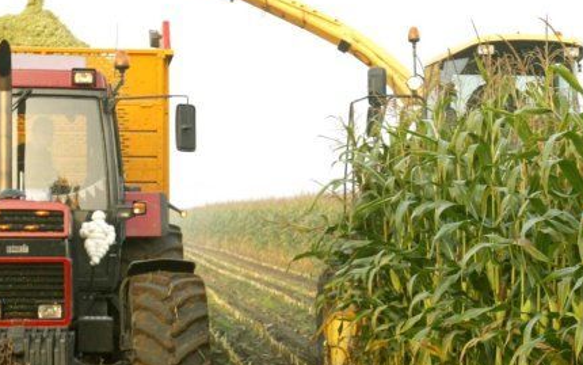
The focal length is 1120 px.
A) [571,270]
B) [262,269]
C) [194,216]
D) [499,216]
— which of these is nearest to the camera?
[571,270]

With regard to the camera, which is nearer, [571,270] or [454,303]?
[571,270]

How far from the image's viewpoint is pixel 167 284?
6791 mm

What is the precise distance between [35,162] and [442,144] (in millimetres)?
2796

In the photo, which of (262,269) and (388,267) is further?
(262,269)

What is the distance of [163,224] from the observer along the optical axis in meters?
7.80

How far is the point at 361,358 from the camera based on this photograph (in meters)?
7.84

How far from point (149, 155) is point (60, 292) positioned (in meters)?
2.84

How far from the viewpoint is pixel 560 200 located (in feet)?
17.1

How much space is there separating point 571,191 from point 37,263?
3.29 metres

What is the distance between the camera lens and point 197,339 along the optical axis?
659 cm

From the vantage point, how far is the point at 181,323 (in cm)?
659

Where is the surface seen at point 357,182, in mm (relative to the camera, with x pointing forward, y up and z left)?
(7999, -1, -472)

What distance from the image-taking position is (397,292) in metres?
7.15

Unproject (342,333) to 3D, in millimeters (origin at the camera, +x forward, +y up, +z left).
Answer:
(7911, -1073, -362)

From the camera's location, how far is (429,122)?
6.95m

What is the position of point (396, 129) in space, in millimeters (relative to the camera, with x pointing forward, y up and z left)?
(7189, 338, -676)

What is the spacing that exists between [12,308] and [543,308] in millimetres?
3244

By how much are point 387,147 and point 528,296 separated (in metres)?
2.72

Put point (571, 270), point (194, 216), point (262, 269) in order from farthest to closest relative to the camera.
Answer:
point (194, 216) → point (262, 269) → point (571, 270)

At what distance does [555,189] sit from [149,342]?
262 centimetres

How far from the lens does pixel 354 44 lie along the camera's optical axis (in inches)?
512

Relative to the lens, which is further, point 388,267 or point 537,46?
point 537,46
